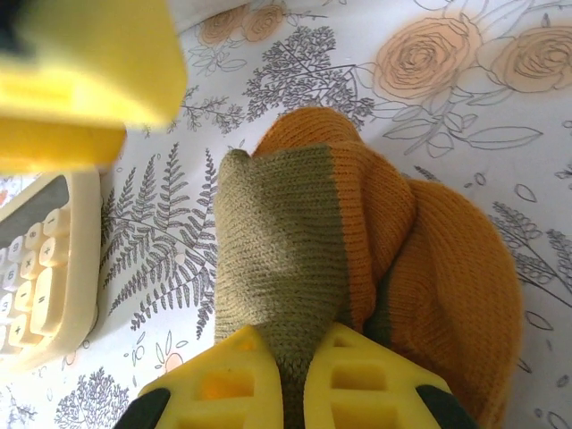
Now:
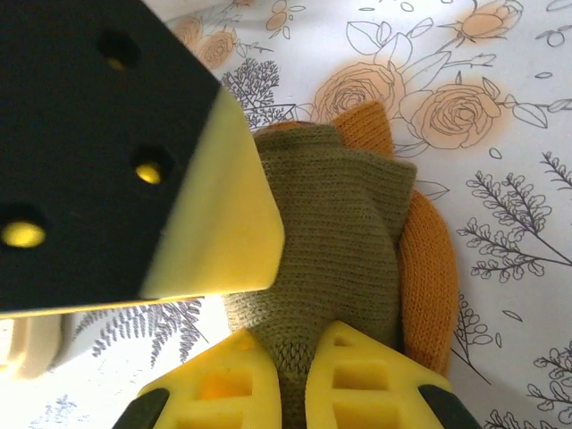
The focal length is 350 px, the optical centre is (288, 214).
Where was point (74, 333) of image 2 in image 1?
[111, 308]
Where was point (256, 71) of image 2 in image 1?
[309, 38]
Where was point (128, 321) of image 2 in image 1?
[170, 292]
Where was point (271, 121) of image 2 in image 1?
[328, 83]
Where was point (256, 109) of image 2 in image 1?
[310, 73]
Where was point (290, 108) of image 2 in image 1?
[349, 69]
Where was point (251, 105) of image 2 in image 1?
[305, 70]
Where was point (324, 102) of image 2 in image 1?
[388, 59]
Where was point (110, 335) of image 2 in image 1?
[150, 307]
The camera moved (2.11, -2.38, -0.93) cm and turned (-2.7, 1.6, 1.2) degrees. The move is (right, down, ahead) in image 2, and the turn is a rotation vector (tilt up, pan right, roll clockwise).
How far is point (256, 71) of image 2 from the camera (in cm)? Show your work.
Match in image 1: (309, 38)
Lens distortion: small
Corrected for the turn = (309, 38) rotated by (2.7, -1.6, -1.2) degrees = (296, 17)
Shift in y = 17 − 71 = -54 px
Pixels from centre = 17 − 214 = -197 px
Depth = (focal length × move down − pixels from centre × move ahead) / shift = (350 × (-2.38) − (-197) × (-0.93)) / (-54) = (-833 − 183.21) / (-54) = -1016.21 / (-54) = 18.8 cm
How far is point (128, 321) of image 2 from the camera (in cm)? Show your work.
Match in image 1: (170, 292)
Lens distortion: small
Corrected for the turn = (170, 292) rotated by (2.7, -1.6, -1.2) degrees = (162, 278)
Shift in y = 278 − 321 = -43 px
Pixels from centre = 278 − 214 = 64 px
Depth = (focal length × move down − pixels from centre × move ahead) / shift = (350 × (-2.38) − 64 × (-0.93)) / (-43) = (-833 − (-59.52)) / (-43) = -773.48 / (-43) = 18.0 cm
